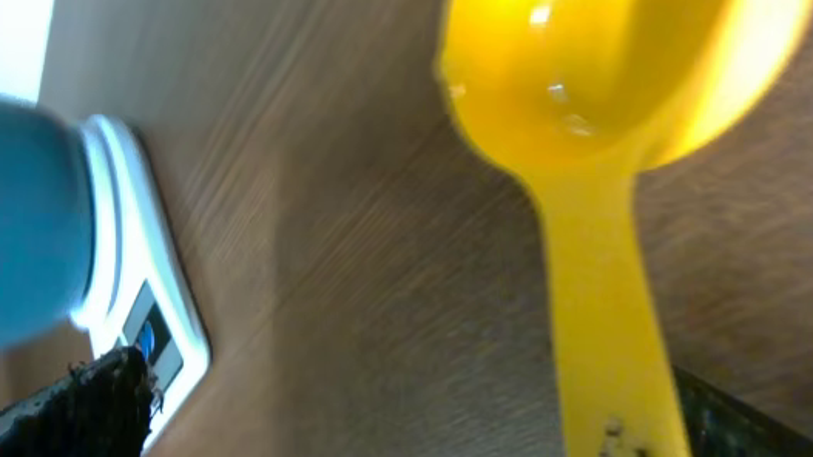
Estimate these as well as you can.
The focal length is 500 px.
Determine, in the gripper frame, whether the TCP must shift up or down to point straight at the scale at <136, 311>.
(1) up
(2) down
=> 2
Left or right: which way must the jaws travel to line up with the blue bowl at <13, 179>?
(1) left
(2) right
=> 1
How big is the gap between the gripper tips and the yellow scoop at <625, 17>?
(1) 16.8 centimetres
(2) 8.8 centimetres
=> 2
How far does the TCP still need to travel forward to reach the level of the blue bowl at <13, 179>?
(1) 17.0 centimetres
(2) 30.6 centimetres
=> 1
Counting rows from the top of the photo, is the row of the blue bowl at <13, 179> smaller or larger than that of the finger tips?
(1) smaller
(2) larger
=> 1
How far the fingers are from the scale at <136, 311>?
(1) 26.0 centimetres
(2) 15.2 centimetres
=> 1
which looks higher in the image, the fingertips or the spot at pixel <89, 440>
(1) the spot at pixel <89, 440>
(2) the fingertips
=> 2
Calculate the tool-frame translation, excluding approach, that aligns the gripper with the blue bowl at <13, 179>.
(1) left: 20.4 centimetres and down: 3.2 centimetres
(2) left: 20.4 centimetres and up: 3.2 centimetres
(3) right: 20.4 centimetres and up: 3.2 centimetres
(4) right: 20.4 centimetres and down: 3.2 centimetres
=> 1
